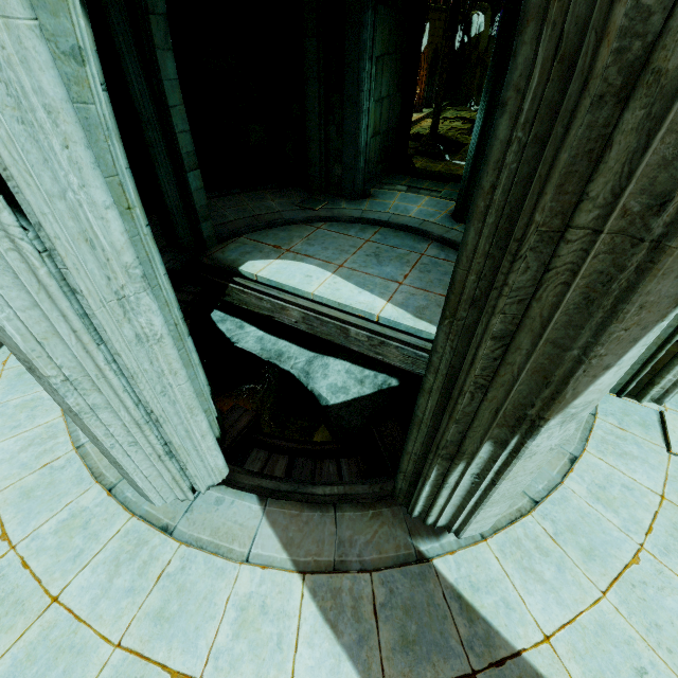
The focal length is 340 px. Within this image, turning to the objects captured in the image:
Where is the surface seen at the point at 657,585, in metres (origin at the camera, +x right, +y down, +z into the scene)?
(3.43, 2.65, 3.65)

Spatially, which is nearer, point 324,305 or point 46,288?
point 46,288

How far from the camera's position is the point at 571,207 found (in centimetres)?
157

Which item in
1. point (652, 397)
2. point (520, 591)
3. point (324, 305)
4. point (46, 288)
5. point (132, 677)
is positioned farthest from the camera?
point (324, 305)

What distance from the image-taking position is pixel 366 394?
7863mm

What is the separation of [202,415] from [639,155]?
12.3 feet

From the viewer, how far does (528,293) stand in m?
1.91

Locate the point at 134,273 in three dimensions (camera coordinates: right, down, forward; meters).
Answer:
(-1.42, -0.45, 2.35)

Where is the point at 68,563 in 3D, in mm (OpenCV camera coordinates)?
(-2966, 2455, 3715)

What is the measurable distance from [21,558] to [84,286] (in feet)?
12.0

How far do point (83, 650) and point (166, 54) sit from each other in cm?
899

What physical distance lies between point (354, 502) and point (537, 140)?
405 cm

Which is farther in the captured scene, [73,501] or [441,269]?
[441,269]

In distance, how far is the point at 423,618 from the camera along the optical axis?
11.2 ft

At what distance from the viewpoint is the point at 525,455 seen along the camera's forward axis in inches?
104

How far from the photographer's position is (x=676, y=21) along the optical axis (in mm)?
1091

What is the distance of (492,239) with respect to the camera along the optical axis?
1846 millimetres

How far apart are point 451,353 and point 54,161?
264 cm

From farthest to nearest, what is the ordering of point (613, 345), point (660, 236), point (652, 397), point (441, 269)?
point (441, 269), point (652, 397), point (613, 345), point (660, 236)

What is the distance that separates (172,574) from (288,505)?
1.38 m

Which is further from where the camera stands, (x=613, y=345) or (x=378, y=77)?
(x=378, y=77)

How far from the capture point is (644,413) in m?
5.29

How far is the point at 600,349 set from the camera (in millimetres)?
1869
